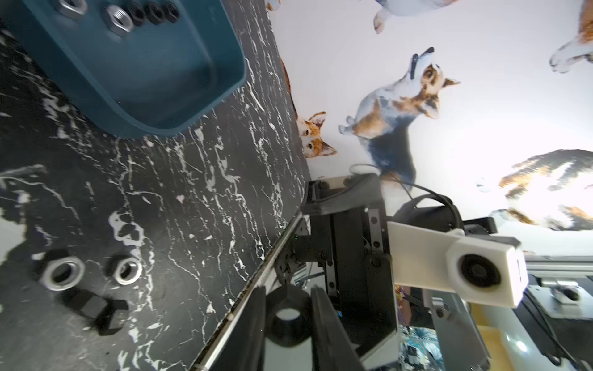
Query: Range to the point at <174, 155>? [inches]
Result: ~11.0 inches
Query: Nearer to camera: the point at <503, 112>, or the point at <251, 273>?
Result: the point at <251, 273>
Query: At what distance from the camera does the point at <353, 79> appear? [inches]
Result: ~24.5 inches
